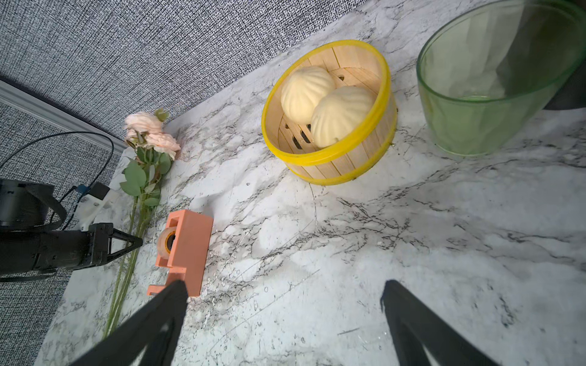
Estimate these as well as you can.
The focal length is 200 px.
On screen, must the yellow-rimmed steamer basket near 352,61 move down or up to reach the tape roll?
=> down
As pictured, is the tape roll to the right or the left of the gripper fingers?
=> left
Looking at this image, is the yellow-rimmed steamer basket near 352,61 placed to the right or the left of the tape roll?
=> right
Would the fingertips undershoot the level of the tape roll were the gripper moved 300 mm forward along its axis?
=> nope
